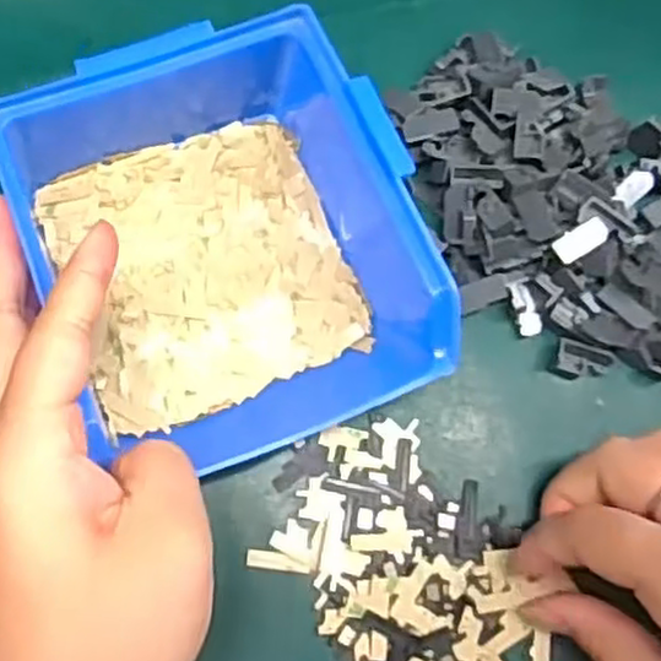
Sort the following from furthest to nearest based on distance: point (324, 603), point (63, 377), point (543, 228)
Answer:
1. point (543, 228)
2. point (324, 603)
3. point (63, 377)

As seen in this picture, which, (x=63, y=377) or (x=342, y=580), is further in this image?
(x=342, y=580)

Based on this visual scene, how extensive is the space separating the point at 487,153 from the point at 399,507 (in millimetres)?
138

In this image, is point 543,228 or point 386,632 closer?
point 386,632

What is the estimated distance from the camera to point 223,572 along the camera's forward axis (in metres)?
0.299

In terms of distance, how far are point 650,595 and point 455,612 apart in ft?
0.220

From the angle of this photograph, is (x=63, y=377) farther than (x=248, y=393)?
No

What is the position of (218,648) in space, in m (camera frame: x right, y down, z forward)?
(-0.039, 0.105, 0.295)

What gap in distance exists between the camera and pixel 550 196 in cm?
34.1

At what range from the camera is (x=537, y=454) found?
1.107 ft

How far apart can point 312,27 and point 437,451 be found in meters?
0.160

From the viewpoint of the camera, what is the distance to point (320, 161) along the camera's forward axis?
0.347m

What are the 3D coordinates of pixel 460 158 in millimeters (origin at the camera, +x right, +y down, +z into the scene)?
(50, -69, 343)

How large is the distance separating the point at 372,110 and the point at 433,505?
141 millimetres

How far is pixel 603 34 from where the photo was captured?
39.3 centimetres

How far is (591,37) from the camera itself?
0.392m

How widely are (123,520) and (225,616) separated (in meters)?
0.094

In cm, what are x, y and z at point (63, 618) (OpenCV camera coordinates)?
(-6.5, 6.9, 20.6)

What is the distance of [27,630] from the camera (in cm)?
20.5

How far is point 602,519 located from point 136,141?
0.692ft

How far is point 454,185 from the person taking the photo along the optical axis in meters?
0.334

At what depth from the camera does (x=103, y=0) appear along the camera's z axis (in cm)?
35.4

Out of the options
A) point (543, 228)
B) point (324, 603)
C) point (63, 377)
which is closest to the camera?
point (63, 377)
